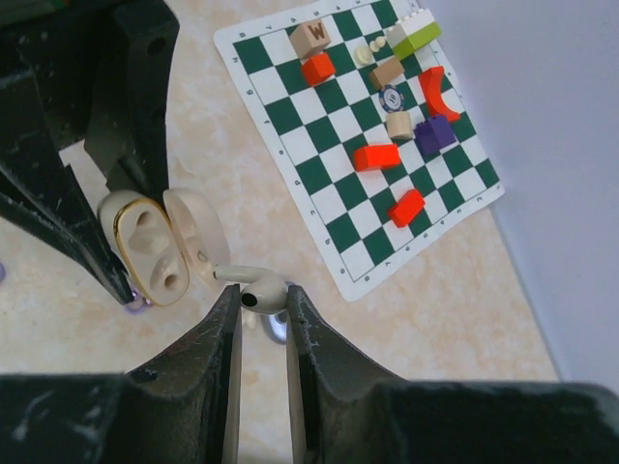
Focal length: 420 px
From the camera's point of view, which is nearer: the spot at [359, 230] or the spot at [81, 333]?
the spot at [81, 333]
Camera distance of the spot at [613, 378] (centimetres)?
approximately 62.6 cm
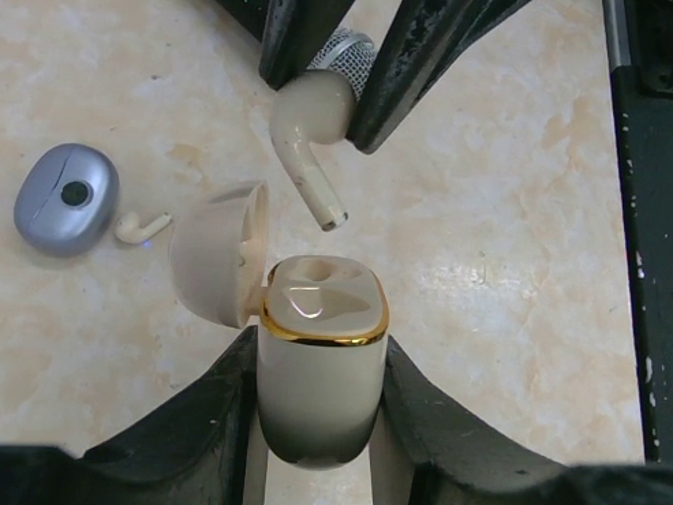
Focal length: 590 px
From the camera's point of view, which is nearer: the spot at [664, 326] or the spot at [433, 410]?
the spot at [433, 410]
Camera distance of the spot at [306, 113] (centimetres)?
approximately 11.7 cm
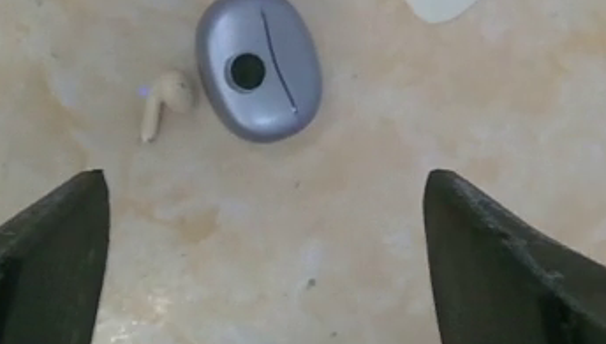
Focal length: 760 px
Camera distance of the spot at [423, 7] (centimetres)?
approximately 34.8 cm
